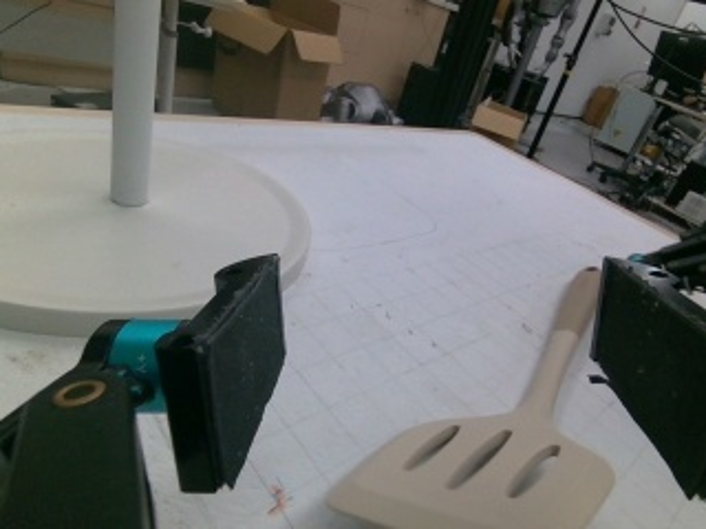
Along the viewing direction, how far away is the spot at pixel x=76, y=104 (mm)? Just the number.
2016
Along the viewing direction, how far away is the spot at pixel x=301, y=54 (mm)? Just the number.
2079
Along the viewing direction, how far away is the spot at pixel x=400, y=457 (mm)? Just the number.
187
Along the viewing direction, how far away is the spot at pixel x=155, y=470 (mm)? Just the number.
160
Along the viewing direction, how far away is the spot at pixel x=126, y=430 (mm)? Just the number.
55
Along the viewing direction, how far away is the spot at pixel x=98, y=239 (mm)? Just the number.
245
